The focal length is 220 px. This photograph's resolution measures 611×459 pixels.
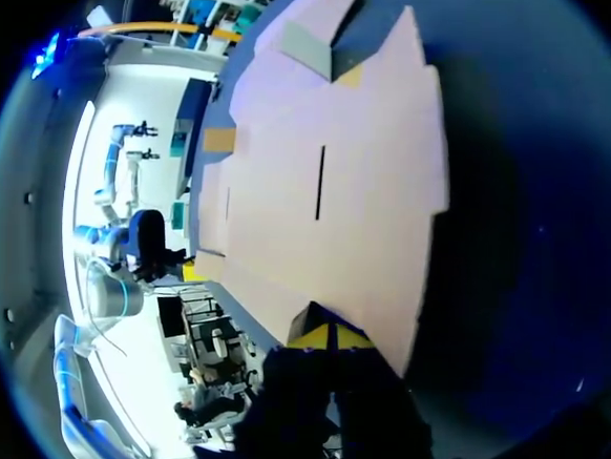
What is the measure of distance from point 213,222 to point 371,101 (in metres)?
0.285

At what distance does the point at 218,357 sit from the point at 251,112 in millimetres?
3327

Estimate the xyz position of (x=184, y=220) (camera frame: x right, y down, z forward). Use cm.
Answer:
(-155.6, -13.7, 251.2)

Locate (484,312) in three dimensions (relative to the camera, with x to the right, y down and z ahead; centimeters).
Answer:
(6.2, 2.8, 5.4)

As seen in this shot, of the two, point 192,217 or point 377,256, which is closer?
point 377,256

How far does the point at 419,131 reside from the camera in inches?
3.00

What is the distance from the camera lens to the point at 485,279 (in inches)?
2.17

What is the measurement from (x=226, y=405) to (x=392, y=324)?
294.6cm

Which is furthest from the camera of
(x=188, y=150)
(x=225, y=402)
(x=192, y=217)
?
(x=225, y=402)

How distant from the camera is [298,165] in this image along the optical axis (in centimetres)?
14.2

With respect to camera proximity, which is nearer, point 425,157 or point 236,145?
point 425,157

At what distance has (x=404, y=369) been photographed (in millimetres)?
76

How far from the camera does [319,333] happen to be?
0.312 ft

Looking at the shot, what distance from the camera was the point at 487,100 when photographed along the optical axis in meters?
0.051

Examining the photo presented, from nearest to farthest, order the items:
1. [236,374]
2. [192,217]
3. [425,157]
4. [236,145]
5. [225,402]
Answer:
[425,157]
[236,145]
[192,217]
[225,402]
[236,374]

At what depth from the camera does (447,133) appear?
6.7 cm

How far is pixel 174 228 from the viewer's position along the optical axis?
2450mm

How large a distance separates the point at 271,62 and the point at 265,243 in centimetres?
21.9

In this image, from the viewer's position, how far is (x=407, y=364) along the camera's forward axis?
0.076 meters

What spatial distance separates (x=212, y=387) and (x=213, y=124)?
274.7cm

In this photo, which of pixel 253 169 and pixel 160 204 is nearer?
pixel 253 169

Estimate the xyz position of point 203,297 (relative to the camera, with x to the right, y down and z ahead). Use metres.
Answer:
(-1.151, 0.731, 2.171)
